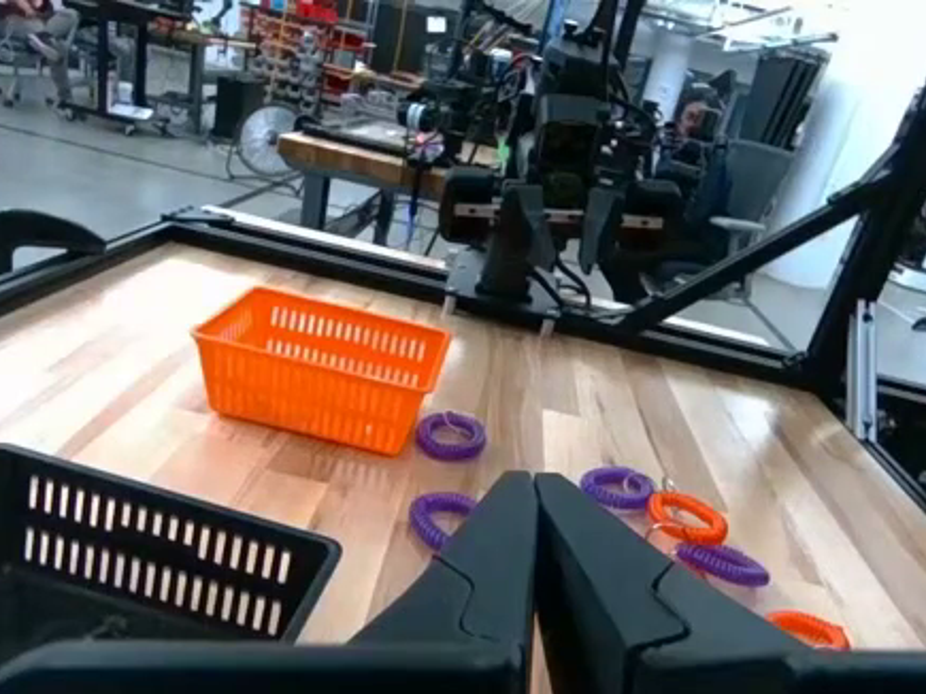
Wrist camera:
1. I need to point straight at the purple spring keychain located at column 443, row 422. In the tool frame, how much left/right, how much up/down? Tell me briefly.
Move the gripper 3.8 cm left and 14.0 cm down.
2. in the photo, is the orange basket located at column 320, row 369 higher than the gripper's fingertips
Yes.
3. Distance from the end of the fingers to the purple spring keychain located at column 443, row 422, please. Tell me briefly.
Estimated at 39.9 cm.
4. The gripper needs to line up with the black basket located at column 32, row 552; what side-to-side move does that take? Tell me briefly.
It comes to 20.2 cm left.
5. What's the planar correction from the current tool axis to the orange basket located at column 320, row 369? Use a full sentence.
It's 10.8 cm left and 7.5 cm down in the gripper's frame.
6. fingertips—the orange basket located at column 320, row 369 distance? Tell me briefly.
I estimate 32.8 cm.
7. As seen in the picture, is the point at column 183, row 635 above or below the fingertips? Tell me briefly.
The point at column 183, row 635 appears below the fingertips in the picture.
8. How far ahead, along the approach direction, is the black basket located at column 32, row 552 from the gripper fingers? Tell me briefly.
The black basket located at column 32, row 552: 15.4 cm.
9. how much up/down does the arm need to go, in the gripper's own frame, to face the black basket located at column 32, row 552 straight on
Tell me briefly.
Go 11.0 cm down.
